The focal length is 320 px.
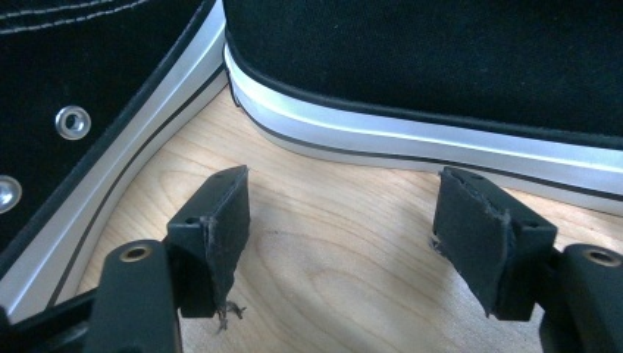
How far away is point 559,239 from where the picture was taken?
10.7cm

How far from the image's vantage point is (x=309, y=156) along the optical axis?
0.402ft

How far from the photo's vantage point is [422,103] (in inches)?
3.74

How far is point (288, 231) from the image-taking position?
10.9 cm

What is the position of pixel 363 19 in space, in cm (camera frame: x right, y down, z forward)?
(1.3, -3.9, 8.0)

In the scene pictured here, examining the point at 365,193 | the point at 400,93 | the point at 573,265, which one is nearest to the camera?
the point at 573,265

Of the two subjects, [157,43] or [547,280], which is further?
[157,43]

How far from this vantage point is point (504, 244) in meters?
0.065

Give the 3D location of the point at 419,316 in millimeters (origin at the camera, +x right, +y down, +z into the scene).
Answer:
(32, 42, 95)

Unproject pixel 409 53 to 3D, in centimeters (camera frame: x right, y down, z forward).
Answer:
(2.6, -3.2, 8.4)

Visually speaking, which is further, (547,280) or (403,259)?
(403,259)

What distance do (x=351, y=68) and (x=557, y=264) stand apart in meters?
0.068

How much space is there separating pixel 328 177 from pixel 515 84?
0.210 feet

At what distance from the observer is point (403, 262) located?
103mm

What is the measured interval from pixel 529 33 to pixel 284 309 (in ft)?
0.321

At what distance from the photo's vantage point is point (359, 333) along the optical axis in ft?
0.306

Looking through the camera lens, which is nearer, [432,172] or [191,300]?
[191,300]

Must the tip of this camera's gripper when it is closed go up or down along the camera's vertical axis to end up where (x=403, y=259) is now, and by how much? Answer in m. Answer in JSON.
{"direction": "down", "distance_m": 0.021}

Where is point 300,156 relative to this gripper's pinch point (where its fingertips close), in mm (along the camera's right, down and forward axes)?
(-13, -14, 11)

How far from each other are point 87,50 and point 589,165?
14.9 centimetres

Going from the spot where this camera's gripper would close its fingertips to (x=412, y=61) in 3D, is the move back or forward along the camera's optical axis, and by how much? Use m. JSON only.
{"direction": "back", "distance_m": 0.027}

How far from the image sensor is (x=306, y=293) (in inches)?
3.90

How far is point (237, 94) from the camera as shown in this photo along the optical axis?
0.397 feet

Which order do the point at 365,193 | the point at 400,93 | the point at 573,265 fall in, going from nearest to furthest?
the point at 573,265 < the point at 400,93 < the point at 365,193

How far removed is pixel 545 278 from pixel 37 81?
0.125 meters

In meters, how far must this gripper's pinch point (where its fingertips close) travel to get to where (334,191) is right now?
0.003

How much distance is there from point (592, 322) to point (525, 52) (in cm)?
6.2
